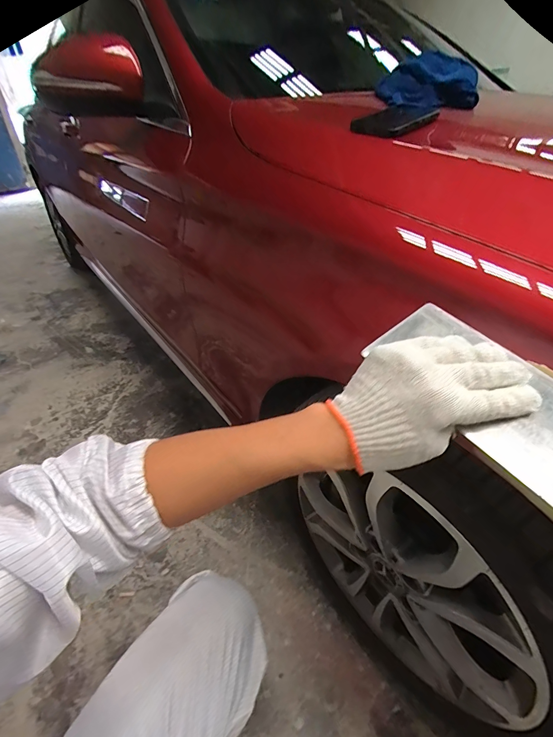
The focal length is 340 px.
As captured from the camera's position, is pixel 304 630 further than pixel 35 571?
Yes

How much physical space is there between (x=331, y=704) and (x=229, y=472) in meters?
0.722

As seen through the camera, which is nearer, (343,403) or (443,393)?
(443,393)

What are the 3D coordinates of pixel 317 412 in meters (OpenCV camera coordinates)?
(0.035, 0.038, 0.293)

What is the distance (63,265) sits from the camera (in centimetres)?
240.9

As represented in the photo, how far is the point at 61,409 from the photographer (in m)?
1.314

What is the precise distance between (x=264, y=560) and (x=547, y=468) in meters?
0.811

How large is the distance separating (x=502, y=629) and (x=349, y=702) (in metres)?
0.442

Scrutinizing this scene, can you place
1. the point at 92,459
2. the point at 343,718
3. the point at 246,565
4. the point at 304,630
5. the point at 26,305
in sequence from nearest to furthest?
the point at 92,459 < the point at 343,718 < the point at 304,630 < the point at 246,565 < the point at 26,305

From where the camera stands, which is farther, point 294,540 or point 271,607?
point 294,540

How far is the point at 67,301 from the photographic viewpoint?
6.635 feet

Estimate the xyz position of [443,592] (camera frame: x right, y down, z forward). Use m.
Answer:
(0.247, 0.332, 0.504)

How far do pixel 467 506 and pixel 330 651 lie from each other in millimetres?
592

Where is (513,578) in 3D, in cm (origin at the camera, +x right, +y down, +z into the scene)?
(25.3, 22.4, 36.4)

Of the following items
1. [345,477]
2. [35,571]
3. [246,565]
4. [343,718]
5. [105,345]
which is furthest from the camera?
[105,345]

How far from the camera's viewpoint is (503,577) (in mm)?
372

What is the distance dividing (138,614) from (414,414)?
2.931ft

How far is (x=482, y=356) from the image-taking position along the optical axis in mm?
285

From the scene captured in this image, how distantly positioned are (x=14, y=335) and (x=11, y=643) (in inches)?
76.43

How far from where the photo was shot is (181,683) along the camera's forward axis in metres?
0.454

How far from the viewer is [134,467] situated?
279 mm

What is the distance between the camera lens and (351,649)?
2.458ft

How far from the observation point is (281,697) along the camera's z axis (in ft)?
2.260
